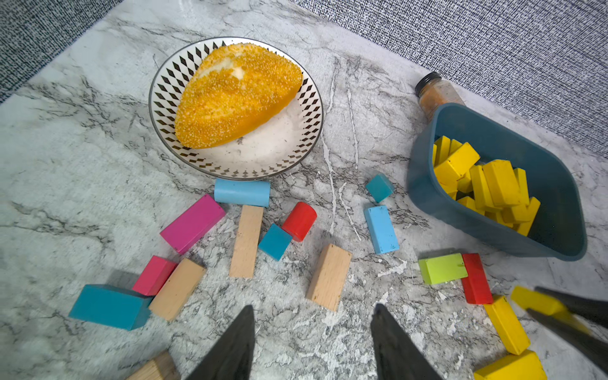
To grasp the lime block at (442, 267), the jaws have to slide right.
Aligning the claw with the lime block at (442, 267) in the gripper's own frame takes 17.0 centimetres right and 11.5 centimetres down.
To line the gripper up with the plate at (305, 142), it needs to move 0.6 centimetres left.
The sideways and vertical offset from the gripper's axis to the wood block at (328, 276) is 1.9 centimetres right and 8.7 centimetres down.
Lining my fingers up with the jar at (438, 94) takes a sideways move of 20.9 centimetres right.
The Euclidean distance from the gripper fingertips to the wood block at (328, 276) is 13.6 centimetres.
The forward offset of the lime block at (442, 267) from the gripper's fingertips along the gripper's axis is 14.1 centimetres.
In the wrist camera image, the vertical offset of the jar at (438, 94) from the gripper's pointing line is 6.7 centimetres up.
